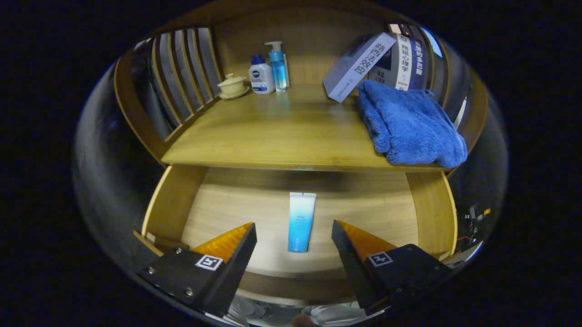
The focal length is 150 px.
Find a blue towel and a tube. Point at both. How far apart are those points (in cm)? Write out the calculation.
Blue towel: pixel (409, 122), depth ≈ 13.9 cm
Tube: pixel (302, 220), depth ≈ 23.7 cm
Gap across the image ≈ 21.5 cm
Depth gap = 23.7 - 13.9 = 9.8 cm
Total distance = sqrt(gap across the image^2 + depth gap^2) = sqrt(21.5^2 + 9.8^2) = 23.6 cm
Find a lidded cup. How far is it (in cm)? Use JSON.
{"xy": [233, 85], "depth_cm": 29.8}
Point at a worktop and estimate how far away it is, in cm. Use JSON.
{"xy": [273, 132], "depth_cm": 22.4}
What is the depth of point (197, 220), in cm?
25.7
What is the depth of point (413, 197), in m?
0.244
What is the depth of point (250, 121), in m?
0.253
